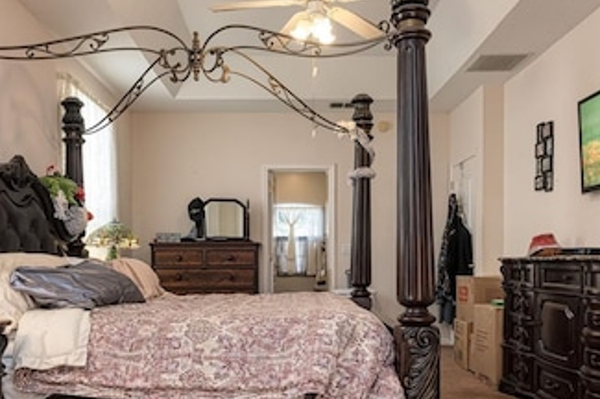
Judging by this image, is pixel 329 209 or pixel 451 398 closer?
pixel 451 398

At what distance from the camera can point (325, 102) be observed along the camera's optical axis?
22.6 ft

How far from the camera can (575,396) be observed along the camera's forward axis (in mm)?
3255

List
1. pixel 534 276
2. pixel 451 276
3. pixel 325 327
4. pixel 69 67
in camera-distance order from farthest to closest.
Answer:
1. pixel 451 276
2. pixel 69 67
3. pixel 534 276
4. pixel 325 327

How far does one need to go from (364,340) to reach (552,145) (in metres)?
3.24

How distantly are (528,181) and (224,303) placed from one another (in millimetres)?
3361

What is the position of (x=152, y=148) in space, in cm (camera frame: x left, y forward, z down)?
(180, 687, -58)

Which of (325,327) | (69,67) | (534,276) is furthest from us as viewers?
(69,67)

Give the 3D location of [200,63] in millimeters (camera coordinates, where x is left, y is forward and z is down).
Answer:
(513, 2965, -675)

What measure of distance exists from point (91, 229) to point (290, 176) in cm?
366

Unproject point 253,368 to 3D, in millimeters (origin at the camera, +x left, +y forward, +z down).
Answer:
(197, 2298, 720)

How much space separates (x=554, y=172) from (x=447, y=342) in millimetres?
2614

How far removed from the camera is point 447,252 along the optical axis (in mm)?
6160

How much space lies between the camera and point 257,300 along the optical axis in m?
3.46

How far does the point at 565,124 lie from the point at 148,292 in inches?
136

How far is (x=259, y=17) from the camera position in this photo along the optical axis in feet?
17.9

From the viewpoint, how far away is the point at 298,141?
22.9ft

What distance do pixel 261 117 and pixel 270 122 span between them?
0.13 meters

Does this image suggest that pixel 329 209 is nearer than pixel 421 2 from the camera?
No

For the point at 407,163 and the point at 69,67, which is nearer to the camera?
the point at 407,163

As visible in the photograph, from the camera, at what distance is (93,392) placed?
2.28 meters

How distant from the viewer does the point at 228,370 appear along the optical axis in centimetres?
229

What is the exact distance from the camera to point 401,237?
8.30 ft
